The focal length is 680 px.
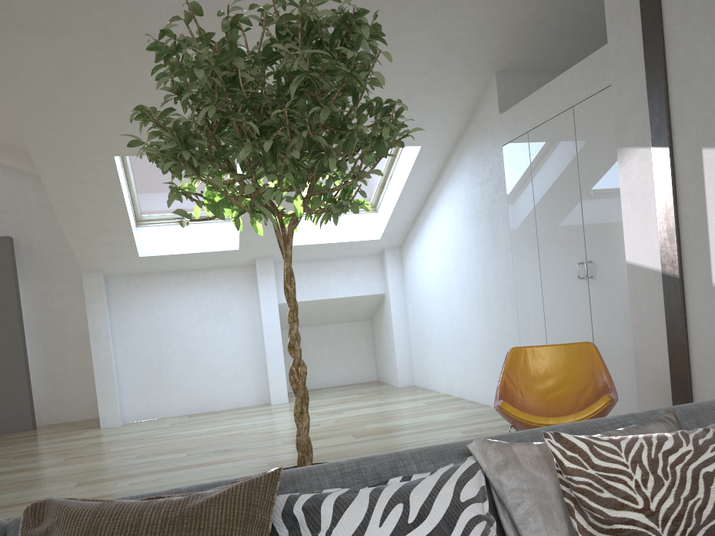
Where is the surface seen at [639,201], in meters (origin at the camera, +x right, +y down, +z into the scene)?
(1.56, -0.37, 3.76)

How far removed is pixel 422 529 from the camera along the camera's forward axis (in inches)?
54.5

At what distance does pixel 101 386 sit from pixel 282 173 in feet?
20.9

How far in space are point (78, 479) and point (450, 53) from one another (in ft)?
13.9

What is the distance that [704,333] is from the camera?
3.31 m

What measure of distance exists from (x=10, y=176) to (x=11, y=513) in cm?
531

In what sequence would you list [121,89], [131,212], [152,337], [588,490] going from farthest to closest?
[152,337] → [131,212] → [121,89] → [588,490]

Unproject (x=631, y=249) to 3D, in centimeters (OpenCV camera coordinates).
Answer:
(156, -11, 385)

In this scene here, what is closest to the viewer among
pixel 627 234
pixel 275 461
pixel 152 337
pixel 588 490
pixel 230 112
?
pixel 588 490

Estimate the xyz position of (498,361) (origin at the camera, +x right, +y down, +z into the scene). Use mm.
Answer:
(1262, 839, 6019)

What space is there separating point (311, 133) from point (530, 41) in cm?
413

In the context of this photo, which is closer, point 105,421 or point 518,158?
point 518,158

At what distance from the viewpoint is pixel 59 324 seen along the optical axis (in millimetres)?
8414

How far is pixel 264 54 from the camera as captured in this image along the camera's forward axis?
194 centimetres

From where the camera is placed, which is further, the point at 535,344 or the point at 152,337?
the point at 152,337

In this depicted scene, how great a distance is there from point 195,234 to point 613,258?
4805 millimetres

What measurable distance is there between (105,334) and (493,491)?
671cm

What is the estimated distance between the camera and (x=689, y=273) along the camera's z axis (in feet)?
11.1

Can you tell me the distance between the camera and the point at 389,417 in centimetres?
622

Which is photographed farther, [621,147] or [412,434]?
[412,434]

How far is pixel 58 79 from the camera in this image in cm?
499

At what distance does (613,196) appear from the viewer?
423 centimetres

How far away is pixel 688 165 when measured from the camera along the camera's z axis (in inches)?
133
